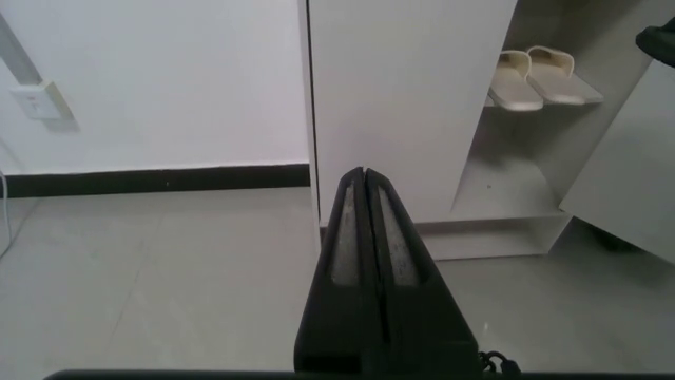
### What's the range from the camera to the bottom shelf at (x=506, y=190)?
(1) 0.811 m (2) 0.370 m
(1) 0.811 m

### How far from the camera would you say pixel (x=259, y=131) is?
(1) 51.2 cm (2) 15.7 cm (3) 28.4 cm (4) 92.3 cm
(4) 92.3 cm

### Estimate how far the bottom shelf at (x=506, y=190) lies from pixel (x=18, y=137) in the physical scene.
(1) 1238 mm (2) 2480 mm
(1) 1238 mm

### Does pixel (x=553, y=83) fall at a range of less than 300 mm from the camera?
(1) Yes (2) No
(2) No

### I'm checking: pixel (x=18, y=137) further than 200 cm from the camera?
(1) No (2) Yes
(1) No

